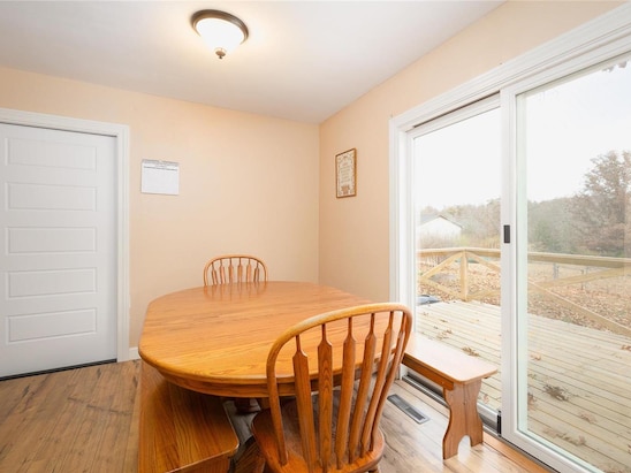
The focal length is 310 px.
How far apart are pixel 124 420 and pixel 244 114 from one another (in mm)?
2729

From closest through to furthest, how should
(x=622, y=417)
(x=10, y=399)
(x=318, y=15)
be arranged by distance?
1. (x=622, y=417)
2. (x=318, y=15)
3. (x=10, y=399)

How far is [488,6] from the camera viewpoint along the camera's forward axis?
1.63 meters

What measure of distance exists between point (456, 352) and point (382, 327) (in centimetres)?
65

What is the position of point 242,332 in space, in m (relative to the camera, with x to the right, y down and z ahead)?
(-0.31, 0.41, 1.37)

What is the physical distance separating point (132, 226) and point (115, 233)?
15cm

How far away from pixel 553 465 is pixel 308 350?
1350mm

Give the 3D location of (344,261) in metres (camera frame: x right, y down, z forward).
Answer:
(0.30, 0.25, 3.10)

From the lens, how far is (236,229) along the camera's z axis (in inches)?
127

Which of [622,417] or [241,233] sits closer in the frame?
[622,417]

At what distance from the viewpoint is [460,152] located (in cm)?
202

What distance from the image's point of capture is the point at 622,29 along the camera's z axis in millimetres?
1167

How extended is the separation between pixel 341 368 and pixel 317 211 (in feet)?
8.85

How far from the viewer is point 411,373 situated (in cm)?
236

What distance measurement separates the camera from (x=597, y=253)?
1.32 m

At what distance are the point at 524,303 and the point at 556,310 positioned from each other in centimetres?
14

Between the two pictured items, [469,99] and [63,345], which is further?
[63,345]

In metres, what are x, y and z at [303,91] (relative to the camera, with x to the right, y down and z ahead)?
(-0.10, -1.26, 2.72)

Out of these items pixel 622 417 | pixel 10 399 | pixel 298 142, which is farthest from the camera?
pixel 298 142

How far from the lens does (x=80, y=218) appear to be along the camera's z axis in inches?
107

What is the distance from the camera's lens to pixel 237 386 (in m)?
0.99

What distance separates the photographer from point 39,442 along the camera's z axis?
5.75 ft

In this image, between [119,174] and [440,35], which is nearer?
[440,35]
